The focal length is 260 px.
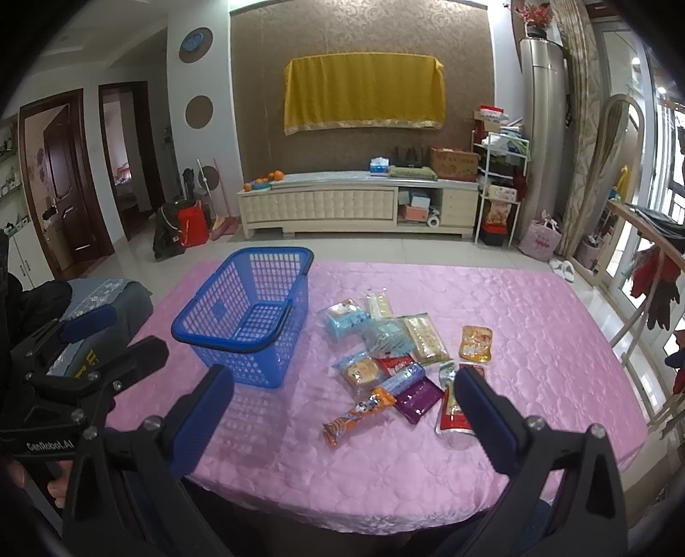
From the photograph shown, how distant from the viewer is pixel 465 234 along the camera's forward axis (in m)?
1.776

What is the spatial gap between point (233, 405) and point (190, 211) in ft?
6.196

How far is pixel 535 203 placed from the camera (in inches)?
57.04

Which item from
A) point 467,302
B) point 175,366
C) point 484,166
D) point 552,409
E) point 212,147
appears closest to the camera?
point 552,409

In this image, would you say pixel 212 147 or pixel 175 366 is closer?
pixel 175 366

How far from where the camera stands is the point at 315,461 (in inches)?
11.02

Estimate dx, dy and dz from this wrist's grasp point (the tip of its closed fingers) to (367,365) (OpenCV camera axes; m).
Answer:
(0.038, 0.081, 0.276)

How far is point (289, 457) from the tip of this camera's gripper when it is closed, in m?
0.245

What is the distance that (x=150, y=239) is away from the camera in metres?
2.188

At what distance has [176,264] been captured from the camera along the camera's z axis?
1.680 metres

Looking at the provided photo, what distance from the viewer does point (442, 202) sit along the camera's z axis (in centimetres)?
165.3

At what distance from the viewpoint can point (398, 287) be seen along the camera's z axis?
0.566 metres

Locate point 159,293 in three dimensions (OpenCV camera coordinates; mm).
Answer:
(-1185, 15, 1387)

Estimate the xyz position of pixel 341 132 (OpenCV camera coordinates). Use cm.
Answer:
(-1.6, -119.1, 171.8)

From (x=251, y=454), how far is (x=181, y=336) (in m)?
0.185

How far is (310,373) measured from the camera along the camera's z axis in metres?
0.396

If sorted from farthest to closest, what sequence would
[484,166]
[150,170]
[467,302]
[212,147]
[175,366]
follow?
[150,170], [212,147], [484,166], [467,302], [175,366]

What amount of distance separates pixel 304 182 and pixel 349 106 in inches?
26.29

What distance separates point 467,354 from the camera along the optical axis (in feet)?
1.323

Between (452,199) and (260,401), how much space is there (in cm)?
173.7

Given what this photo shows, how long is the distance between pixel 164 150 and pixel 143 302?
2.901 meters

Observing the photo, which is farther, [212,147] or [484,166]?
[212,147]

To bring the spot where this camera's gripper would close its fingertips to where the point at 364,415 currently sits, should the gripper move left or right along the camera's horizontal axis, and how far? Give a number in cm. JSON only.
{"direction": "right", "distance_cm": 2.7}

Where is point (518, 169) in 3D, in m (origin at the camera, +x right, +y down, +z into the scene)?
(1.213, -0.848, 1.377)

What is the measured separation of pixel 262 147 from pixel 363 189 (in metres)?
0.938

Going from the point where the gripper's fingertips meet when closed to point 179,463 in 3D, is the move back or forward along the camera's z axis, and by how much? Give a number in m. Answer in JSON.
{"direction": "back", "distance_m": 0.071}
